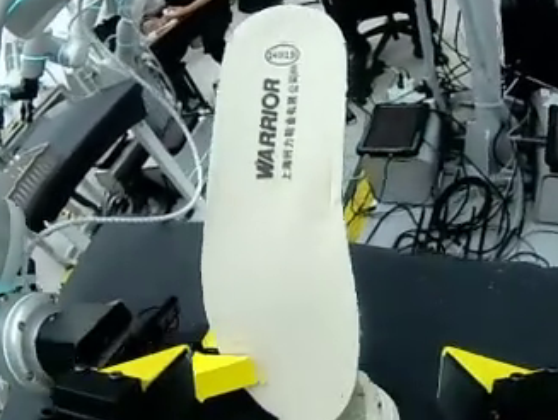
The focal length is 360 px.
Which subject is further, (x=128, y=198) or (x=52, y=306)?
(x=128, y=198)

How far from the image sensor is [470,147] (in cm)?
107.4

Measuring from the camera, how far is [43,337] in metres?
0.224

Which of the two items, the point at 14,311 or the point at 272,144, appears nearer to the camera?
the point at 272,144

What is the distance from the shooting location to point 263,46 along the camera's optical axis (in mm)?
178

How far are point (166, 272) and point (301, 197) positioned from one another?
0.337 meters

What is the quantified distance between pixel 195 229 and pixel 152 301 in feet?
0.375

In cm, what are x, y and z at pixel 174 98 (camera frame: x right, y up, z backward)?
(-59.4, 62.8, -191.0)

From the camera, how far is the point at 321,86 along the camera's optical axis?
17.0 cm

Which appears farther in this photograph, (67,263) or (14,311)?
(67,263)

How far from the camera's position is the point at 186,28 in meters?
2.163

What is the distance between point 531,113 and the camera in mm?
944

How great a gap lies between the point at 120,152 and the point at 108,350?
2.082 meters

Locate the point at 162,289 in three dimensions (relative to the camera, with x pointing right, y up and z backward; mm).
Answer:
(-150, -99, -437)

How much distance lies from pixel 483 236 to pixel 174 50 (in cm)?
212.9

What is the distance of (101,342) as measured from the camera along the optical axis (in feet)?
0.736

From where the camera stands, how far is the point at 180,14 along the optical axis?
2087 mm

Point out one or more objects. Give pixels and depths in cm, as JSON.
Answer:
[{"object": "insole", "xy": [279, 202], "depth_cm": 17.6}]
